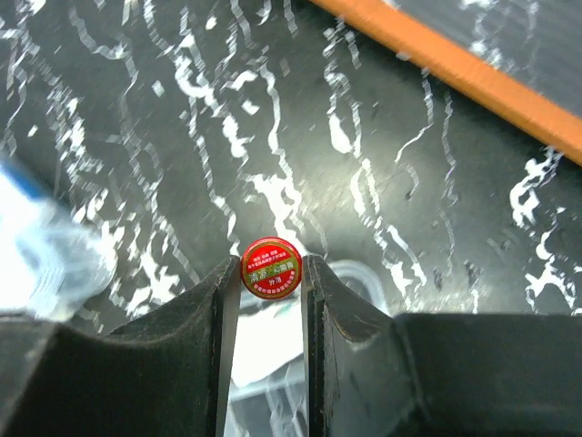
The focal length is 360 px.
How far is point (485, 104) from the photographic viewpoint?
0.700ft

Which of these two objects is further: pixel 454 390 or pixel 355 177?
pixel 355 177

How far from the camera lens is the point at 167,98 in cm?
25.3

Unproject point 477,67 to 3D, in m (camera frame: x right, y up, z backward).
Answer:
(0.110, 0.091, -0.209)

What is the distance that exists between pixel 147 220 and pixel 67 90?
0.116m

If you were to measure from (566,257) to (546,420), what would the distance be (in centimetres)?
24.7

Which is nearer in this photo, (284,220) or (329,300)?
(329,300)

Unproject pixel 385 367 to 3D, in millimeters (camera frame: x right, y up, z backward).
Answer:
(10, -15, -38)

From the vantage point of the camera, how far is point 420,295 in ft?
0.761

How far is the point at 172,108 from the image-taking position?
253 mm

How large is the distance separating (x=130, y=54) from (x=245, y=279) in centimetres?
20.6

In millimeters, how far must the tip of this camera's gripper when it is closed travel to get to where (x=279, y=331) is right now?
94

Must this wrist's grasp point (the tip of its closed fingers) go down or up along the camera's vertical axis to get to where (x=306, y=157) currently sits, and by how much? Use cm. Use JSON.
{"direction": "up", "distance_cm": 6.0}

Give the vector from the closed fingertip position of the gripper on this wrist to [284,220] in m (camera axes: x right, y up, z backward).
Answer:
(0.003, 0.017, -0.093)

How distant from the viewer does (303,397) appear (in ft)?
0.782

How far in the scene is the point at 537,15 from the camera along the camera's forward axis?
0.739ft

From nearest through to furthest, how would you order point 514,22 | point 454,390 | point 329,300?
point 454,390
point 329,300
point 514,22

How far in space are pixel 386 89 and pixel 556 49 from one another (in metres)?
0.107

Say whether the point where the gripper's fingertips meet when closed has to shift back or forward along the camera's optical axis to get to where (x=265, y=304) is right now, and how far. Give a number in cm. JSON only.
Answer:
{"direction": "forward", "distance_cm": 9.3}

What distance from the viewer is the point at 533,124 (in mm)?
204

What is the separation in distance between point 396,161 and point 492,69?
7.5 centimetres

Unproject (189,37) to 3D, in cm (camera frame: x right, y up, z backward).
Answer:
(-7.3, 13.1, -25.3)

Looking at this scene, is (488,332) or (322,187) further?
(322,187)

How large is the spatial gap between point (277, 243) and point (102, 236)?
16.9cm

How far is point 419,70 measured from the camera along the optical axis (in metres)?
0.235

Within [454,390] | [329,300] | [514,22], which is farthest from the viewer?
[514,22]

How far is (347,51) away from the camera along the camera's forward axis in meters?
0.240
